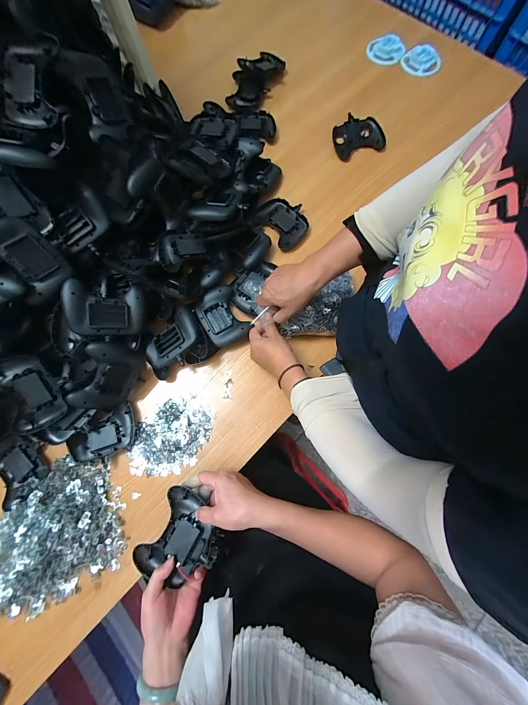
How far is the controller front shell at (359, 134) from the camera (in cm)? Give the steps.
Endpoints: (332, 138), (386, 138)
Actual size: about 13.4 cm
Size in the image = 386 - 332 = 54 px
Focal length: about 260 px
Depth = focal length * actual size / size in the image = 260 * 13.4 / 54 = 64.5 cm
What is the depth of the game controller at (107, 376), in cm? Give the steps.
Endpoints: (119, 343), (94, 410)
Actual size: about 12.5 cm
Size in the image = sqrt((119 - 94)^2 + (410 - 343)^2) = 72 px
Depth = focal length * actual size / size in the image = 260 * 12.5 / 72 = 45.1 cm
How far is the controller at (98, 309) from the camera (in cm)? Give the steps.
Endpoints: (61, 305), (146, 313)
Actual size: about 14.7 cm
Size in the image = sqrt((146 - 61)^2 + (313 - 305)^2) = 85 px
Depth = focal length * actual size / size in the image = 260 * 14.7 / 85 = 45.0 cm
